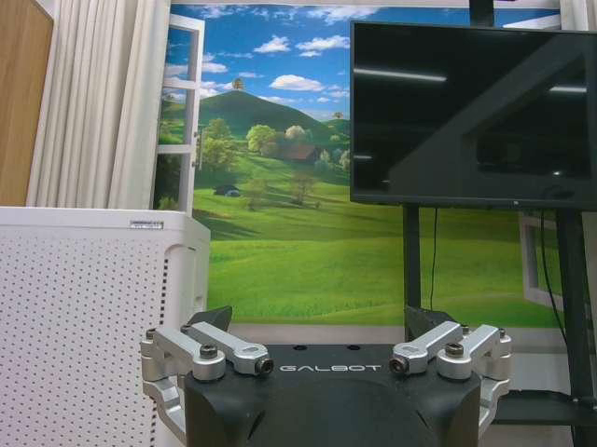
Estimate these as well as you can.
Operator: Point x=178, y=278 and point x=41, y=280: distance?
[a] 0.75 m [b] 0.28 m [c] 0.46 m
Robot: [b] 0.28 m
Operator: Which of point x=107, y=111 and point x=178, y=278 is at the front, depth-wise?
[a] point x=178, y=278 [b] point x=107, y=111
Robot: [a] point x=178, y=278
Operator: camera to point x=143, y=27 distance pls
[a] 2.25 m [b] 1.27 m [c] 3.99 m
Robot: [b] 1.27 m
Operator: How far does point x=225, y=156 lie from the point of view of this shot?
[a] 1.33 m [b] 0.89 m [c] 0.59 m
Robot: [a] 1.33 m
